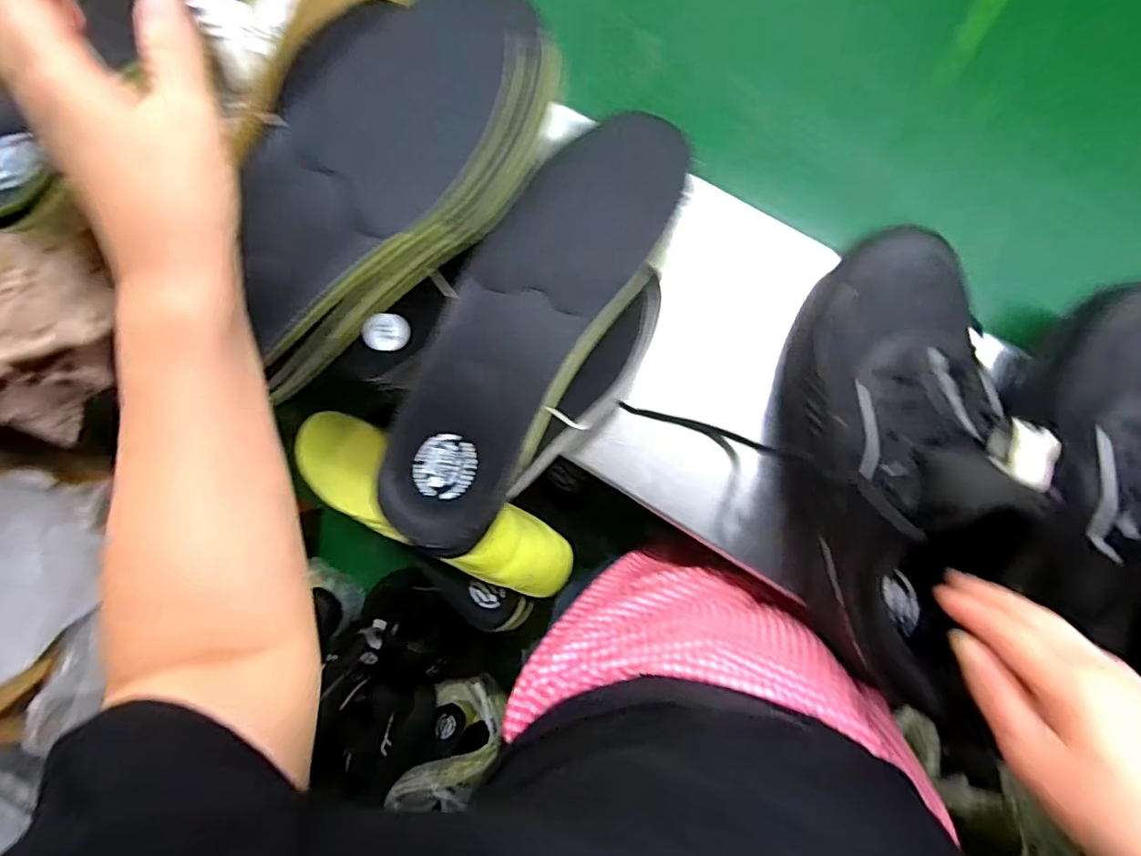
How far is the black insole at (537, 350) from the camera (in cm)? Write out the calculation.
Edges: (643, 113), (412, 545)
True span across the view ~ 31.8 cm
Apparent span = sqrt((643 - 412)**2 + (545 - 113)**2) = 490 px
Focal length ~ 570 px
Distance = focal length * true span / apparent span = 570 * 31.8 / 490 = 37.0 cm
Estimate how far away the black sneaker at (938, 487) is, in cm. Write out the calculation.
Edges: (807, 300), (986, 743)
True span across the view ~ 28.9 cm
Apparent span = sqrt((986 - 807)**2 + (743 - 300)**2) = 478 px
Distance = focal length * true span / apparent span = 570 * 28.9 / 478 = 34.5 cm
